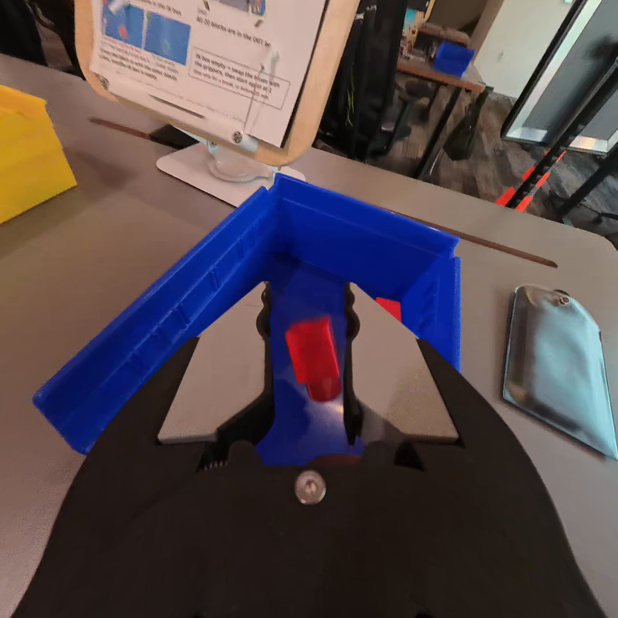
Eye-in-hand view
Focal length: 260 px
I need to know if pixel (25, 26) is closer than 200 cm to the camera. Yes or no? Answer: yes
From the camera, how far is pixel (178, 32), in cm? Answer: around 29.7 cm
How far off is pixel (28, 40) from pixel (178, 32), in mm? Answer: around 930 mm
